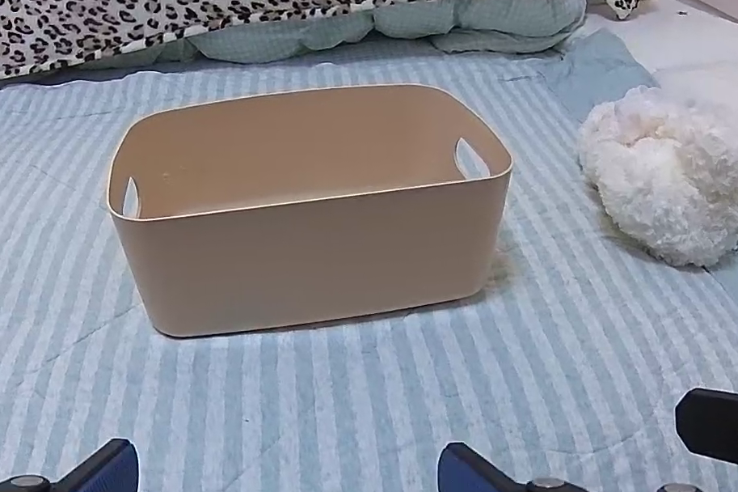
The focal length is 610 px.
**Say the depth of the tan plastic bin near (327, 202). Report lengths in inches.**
Somewhere near 15.2 inches.

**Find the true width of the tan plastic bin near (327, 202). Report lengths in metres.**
I'd estimate 0.272 metres.

